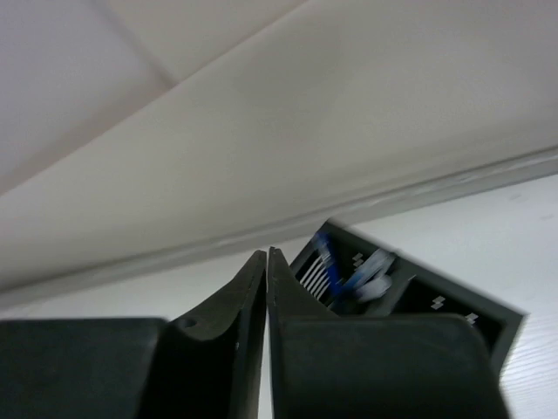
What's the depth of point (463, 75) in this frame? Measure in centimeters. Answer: 38.9
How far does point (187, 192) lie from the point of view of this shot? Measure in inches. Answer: 19.1
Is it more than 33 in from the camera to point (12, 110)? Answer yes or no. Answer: no
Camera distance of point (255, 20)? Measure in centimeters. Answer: 31.7
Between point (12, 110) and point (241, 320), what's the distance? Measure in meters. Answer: 0.413
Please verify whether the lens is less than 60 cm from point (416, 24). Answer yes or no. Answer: yes
